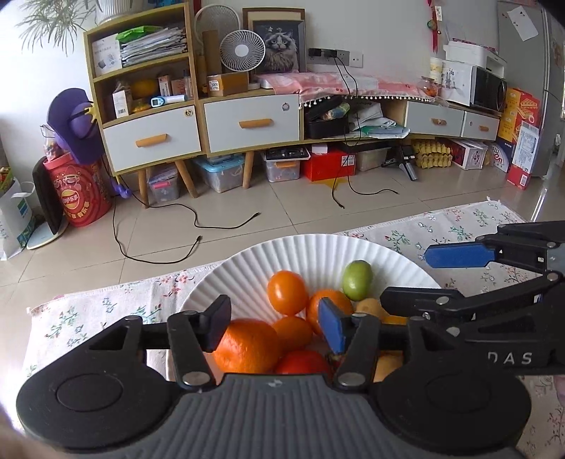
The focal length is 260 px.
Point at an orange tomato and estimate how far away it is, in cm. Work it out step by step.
Pixel: (287, 292)
Endpoints: (278, 272), (296, 314)
Apparent span = sqrt((296 - 278)^2 + (314 - 272)^2) = 46 px
Physical span ≈ 3.4 cm
Distance = focal length * physical span / apparent span = 260 * 3.4 / 46 = 19.2 cm
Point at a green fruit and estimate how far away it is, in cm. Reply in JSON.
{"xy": [356, 281], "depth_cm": 18.7}
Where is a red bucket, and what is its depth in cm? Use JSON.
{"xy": [79, 185], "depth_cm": 85.2}
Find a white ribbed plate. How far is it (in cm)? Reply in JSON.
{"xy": [318, 257], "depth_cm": 22.7}
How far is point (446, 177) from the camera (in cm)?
116.7
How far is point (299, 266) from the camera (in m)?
0.224
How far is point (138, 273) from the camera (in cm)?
72.6
